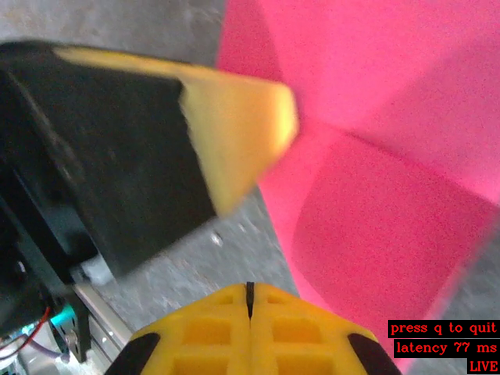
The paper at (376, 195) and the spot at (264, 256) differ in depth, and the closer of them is the paper at (376, 195).
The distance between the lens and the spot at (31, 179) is 2.8 inches.
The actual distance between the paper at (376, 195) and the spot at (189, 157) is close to 2.1 inches.
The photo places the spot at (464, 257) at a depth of 2.9 inches.
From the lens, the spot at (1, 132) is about 2.6 inches away.
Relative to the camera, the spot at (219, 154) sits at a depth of 2.9 inches.
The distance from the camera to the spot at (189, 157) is 2.8 inches.
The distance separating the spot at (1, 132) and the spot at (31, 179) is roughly 0.5 inches.
